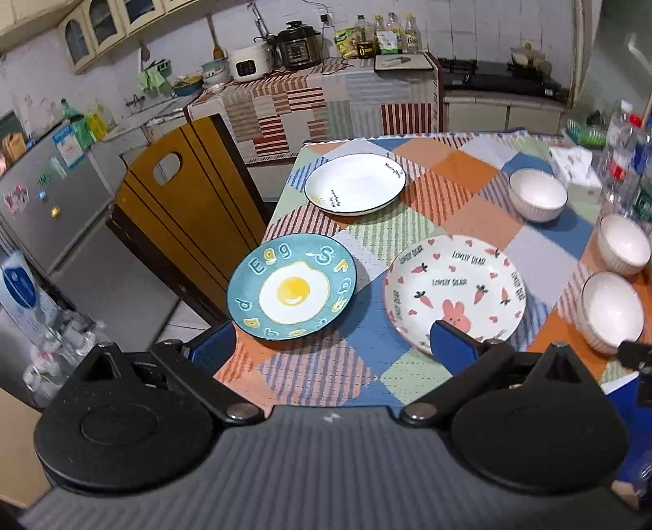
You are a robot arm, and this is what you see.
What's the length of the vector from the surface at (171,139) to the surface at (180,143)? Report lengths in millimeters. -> 27 mm.
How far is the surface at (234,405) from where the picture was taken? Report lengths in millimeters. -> 64 mm.
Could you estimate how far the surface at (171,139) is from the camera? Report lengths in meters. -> 0.592 m.
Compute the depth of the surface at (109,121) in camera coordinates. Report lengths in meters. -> 1.766 m.
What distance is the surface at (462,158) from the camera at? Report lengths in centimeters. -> 63.7 cm.
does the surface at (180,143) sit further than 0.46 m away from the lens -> Yes.
